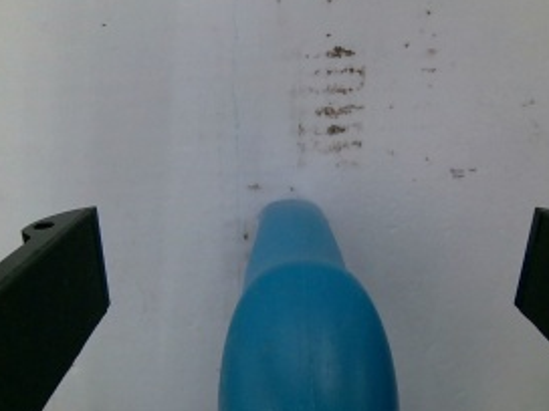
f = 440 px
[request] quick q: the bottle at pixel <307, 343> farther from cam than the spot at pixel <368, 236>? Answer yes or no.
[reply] no
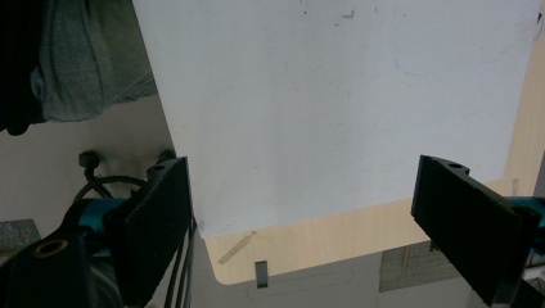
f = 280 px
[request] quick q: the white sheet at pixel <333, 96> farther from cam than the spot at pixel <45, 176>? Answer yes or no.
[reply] no
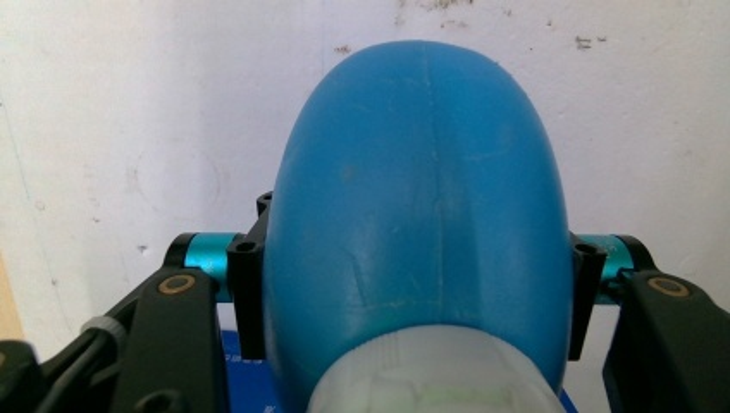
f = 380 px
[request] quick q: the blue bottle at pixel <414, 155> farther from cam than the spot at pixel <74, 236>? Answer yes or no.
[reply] no
